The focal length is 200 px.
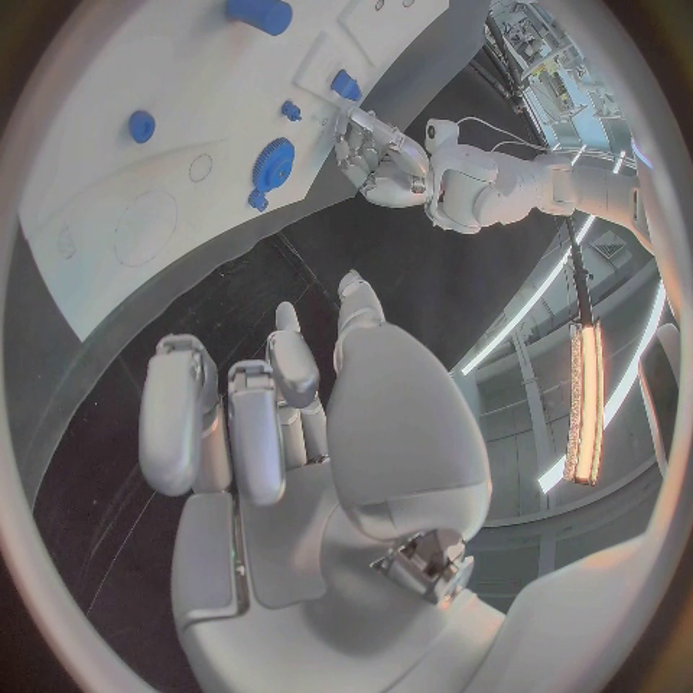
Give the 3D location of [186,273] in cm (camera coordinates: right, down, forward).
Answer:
(-20.0, -7.5, 20.2)

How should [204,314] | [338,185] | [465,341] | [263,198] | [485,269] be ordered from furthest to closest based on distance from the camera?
[465,341] → [485,269] → [204,314] → [338,185] → [263,198]

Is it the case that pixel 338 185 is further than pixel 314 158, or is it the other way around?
pixel 338 185

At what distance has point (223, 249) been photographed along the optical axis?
0.249 m

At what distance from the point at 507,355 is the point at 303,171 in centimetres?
316.0

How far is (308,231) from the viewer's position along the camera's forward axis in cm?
98.3

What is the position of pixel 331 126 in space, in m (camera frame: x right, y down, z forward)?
(-0.013, -0.261, 0.219)

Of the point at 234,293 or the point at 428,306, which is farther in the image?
the point at 428,306

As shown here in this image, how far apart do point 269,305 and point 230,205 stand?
66.6cm

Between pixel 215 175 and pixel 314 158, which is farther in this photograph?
pixel 314 158

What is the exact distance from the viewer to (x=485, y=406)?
2.473 m

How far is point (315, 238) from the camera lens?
99.4 cm

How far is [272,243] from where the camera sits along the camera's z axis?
36.50 inches

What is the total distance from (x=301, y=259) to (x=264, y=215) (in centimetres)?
78.0

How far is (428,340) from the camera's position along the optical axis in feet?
3.626

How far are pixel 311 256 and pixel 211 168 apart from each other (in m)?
0.956

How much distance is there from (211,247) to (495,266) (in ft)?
3.722

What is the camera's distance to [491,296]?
86.0 centimetres

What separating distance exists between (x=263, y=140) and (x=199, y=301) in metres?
0.655

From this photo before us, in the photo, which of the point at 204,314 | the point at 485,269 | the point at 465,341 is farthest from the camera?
the point at 465,341

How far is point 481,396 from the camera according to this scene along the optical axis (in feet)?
8.616

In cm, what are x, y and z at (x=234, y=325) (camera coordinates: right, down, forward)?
(-41.2, -6.1, 69.7)

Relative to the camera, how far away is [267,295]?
2.743 feet
